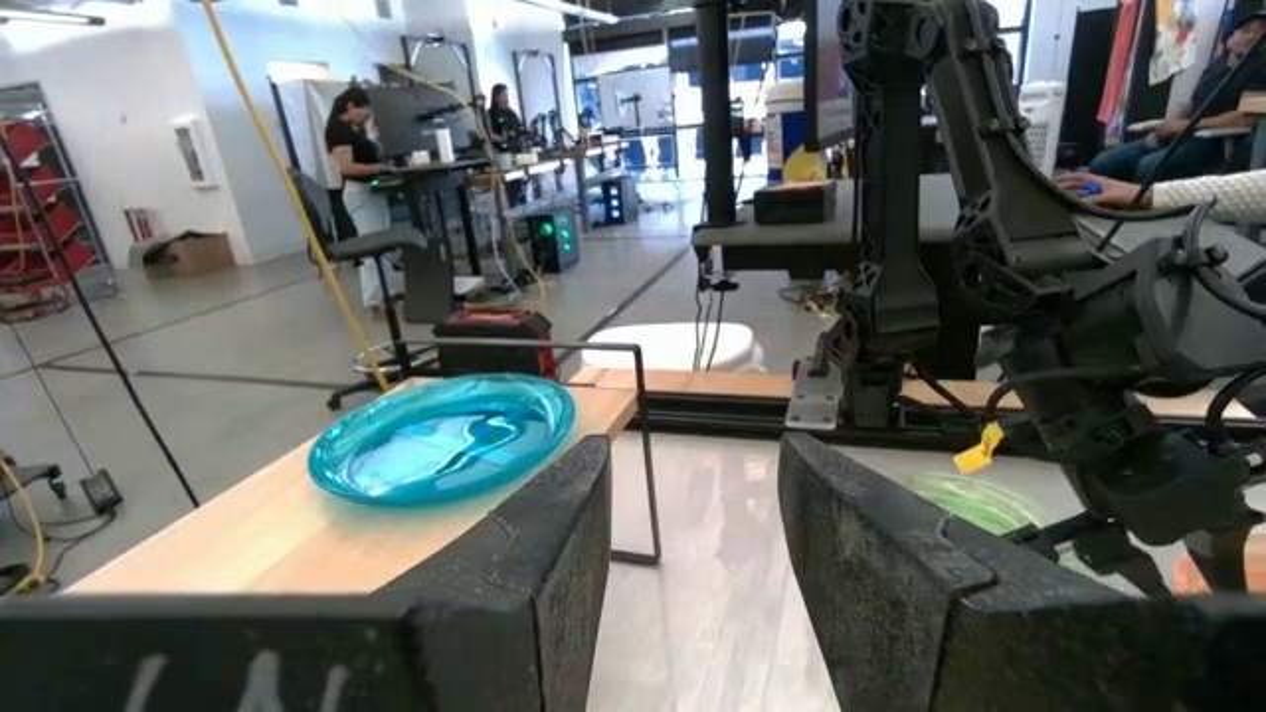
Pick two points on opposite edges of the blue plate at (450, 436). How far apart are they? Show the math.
Real span ~ 14.8 cm
Opposite edges: (312, 474), (575, 408)
Span in the image = sqrt((575 - 312)**2 + (474 - 408)**2) = 271 px
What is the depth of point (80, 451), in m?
2.535
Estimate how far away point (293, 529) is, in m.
0.324
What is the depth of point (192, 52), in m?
4.686
